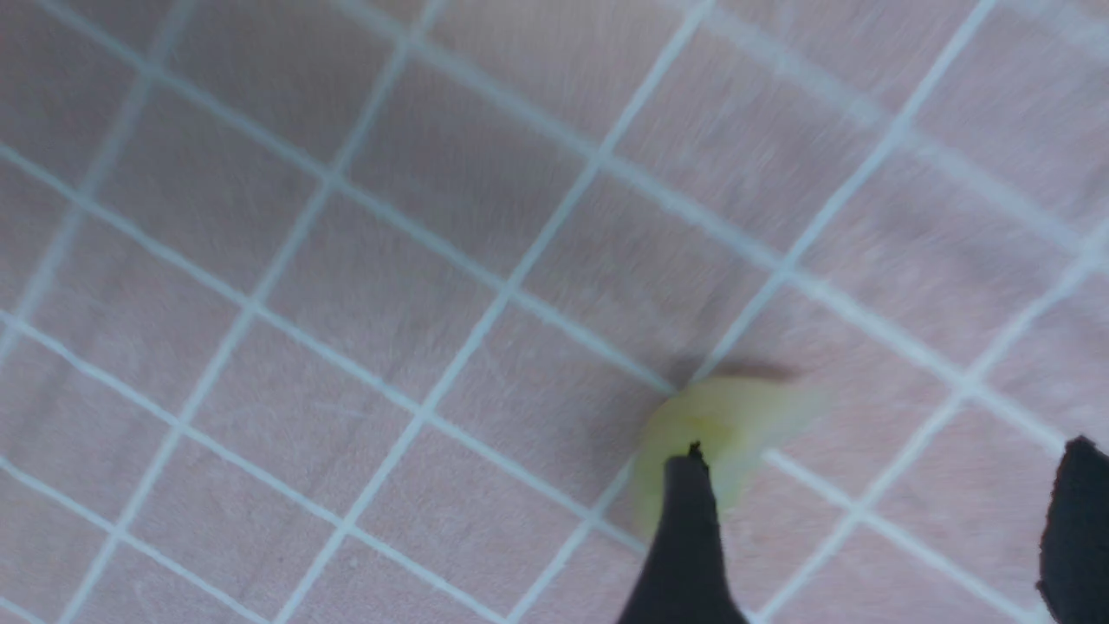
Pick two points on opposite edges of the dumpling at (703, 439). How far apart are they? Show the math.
True size ≈ 2.8 cm
Edges: (663, 403), (747, 479)
Apparent size = sqrt((747 - 663)^2 + (479 - 403)^2) = 113 px
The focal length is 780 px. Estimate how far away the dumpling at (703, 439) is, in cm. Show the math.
Depth = focal length * true size / apparent size = 780 * 2.8 / 113 = 19.3 cm
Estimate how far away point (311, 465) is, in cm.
20.1
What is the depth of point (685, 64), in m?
0.17
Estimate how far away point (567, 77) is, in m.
0.17
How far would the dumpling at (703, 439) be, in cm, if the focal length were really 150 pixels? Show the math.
Depth = focal length * true size / apparent size = 150 * 2.8 / 113 = 3.7 cm
